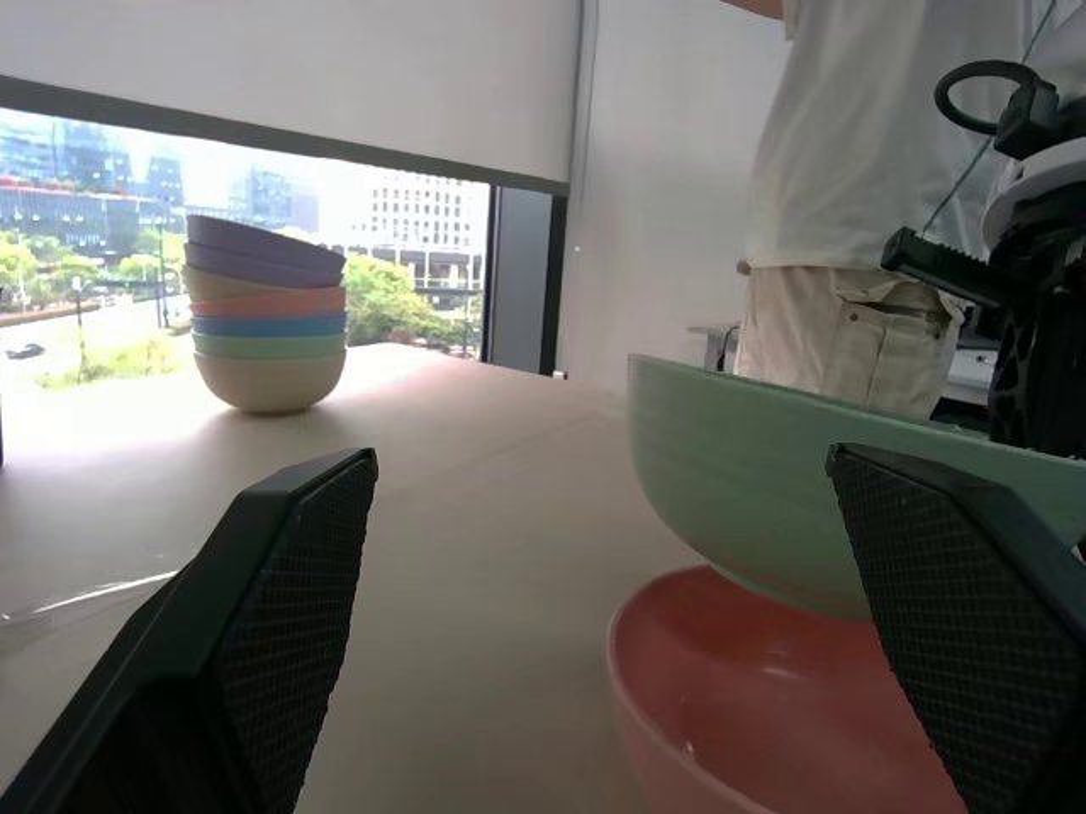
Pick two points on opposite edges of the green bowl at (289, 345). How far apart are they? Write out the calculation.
Actual span ≈ 12.3 cm
Endpoints: (195, 345), (343, 345)
Span in pixels = 343 - 195 = 148 px
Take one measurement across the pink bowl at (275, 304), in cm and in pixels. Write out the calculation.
Actual span ≈ 12.4 cm
Endpoints: (194, 313), (344, 298)
Span in pixels = √((344 - 194)² + (313 - 298)²) = 151 px
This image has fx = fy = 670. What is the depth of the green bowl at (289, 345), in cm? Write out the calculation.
Distance = focal length × actual span / span in pixels = 670 × 12.3 / 148 = 55.7 cm
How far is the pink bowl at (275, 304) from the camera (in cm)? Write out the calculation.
Distance = focal length × actual span / span in pixels = 670 × 12.4 / 151 = 55.0 cm
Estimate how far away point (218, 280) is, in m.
0.55
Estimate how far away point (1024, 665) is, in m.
0.06
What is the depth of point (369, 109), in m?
1.07
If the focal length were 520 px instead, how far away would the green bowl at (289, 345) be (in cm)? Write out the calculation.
Distance = focal length × actual span / span in pixels = 520 × 12.3 / 148 = 43.2 cm
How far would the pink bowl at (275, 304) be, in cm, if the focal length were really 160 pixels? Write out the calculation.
Distance = focal length × actual span / span in pixels = 160 × 12.4 / 151 = 13.1 cm
